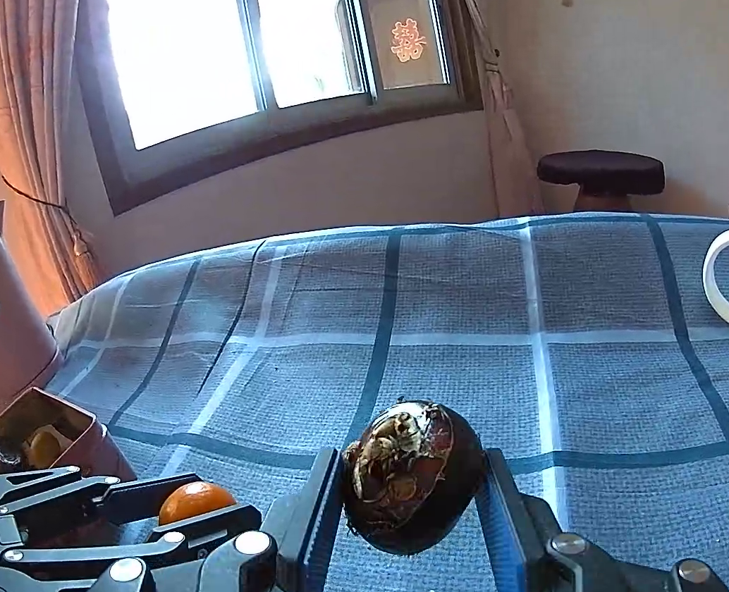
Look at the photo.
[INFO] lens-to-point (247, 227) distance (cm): 137.3
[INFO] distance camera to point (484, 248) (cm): 31.6
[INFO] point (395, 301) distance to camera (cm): 31.7
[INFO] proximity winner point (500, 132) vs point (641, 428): point (641, 428)
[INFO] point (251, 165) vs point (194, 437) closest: point (194, 437)
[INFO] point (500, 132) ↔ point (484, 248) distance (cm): 208.0
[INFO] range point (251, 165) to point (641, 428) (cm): 136.4
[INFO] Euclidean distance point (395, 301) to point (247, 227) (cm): 115.5
